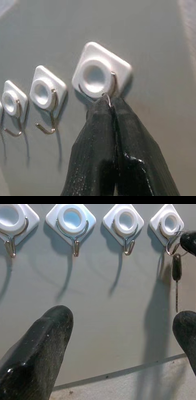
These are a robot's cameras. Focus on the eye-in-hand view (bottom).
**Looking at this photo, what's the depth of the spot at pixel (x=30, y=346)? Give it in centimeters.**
6.3 centimeters.

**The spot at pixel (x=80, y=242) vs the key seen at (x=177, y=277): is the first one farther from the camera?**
No.

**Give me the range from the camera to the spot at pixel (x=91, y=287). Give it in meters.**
0.196 meters.

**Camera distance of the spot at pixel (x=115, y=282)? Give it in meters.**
0.204 meters.

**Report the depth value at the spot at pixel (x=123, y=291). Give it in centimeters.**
20.9 centimeters.

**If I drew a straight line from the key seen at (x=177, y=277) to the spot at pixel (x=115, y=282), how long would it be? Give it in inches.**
3.5 inches.

